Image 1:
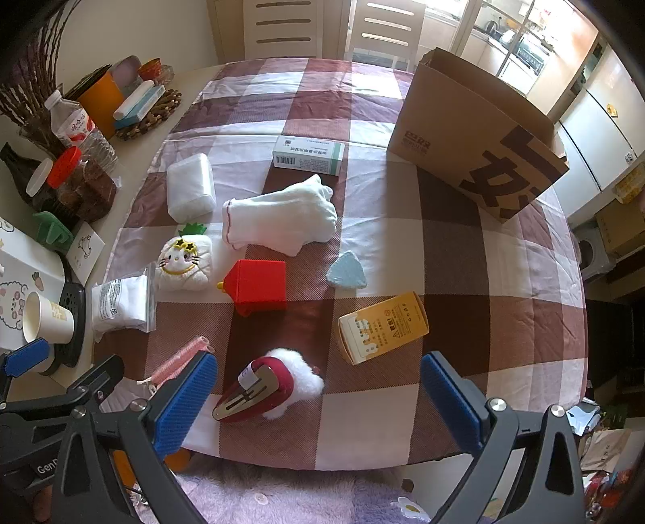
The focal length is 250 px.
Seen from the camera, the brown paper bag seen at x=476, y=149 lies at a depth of 23.7 centimeters.
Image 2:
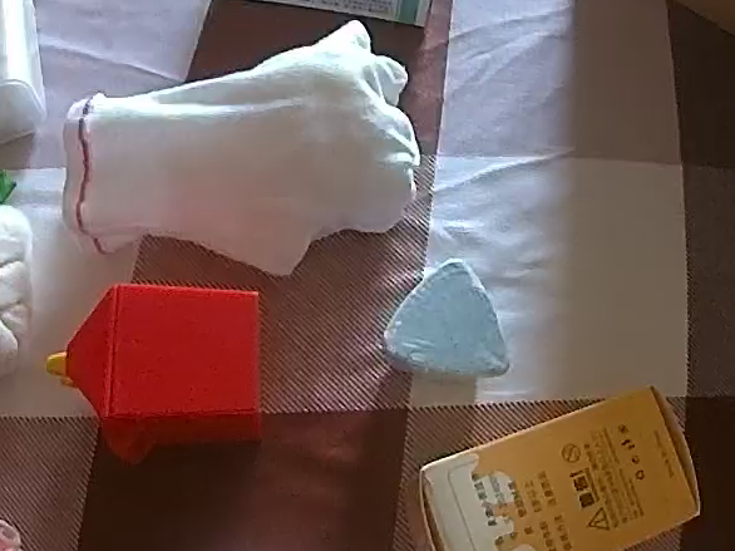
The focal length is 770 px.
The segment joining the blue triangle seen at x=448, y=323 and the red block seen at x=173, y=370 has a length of 9.2 centimeters.
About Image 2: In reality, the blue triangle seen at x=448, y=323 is 4.1 centimeters wide.
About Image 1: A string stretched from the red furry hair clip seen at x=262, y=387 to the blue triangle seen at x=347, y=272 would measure 14.0 centimeters.
